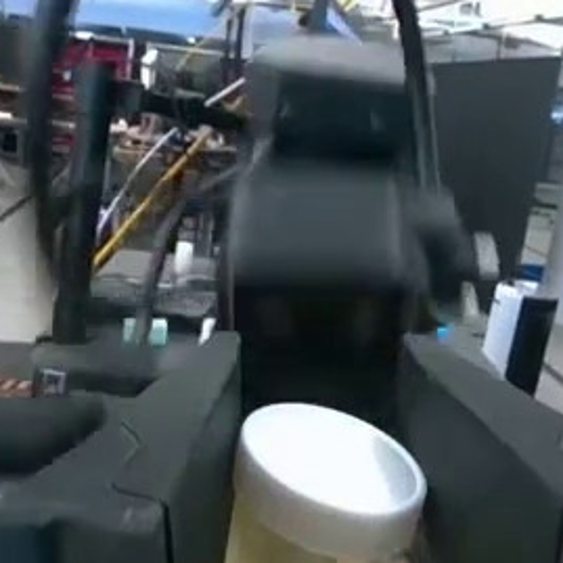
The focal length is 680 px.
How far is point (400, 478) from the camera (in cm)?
9.0
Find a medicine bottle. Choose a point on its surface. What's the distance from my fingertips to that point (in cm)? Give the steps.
Where the fingertips would meet: at (322, 363), depth: about 11.0 cm
Medicine bottle: at (317, 499), depth: about 8.4 cm
Ahead = object depth - fingertip depth = 8.4 - 11.0 = -2.6 cm
Right of the fingertips: about -0.3 cm
Down from the fingertips: about 1.2 cm
Distance = sqrt(ahead^2 + right^2 + down^2) = sqrt((-2.6)^2 + (-0.3)^2 + 1.2^2) = 2.9 cm
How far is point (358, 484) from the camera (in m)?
0.087
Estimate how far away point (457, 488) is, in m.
0.081
